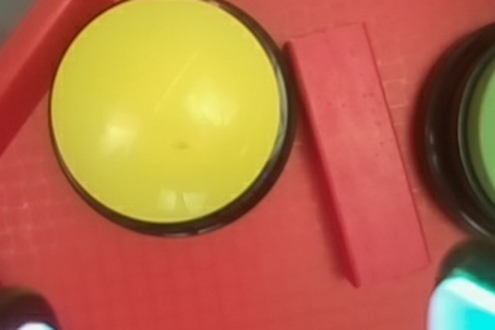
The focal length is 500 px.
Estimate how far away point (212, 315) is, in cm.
18.5
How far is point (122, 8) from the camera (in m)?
0.151
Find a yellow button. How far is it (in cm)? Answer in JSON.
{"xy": [170, 99], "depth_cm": 14.9}
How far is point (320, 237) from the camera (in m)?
0.187
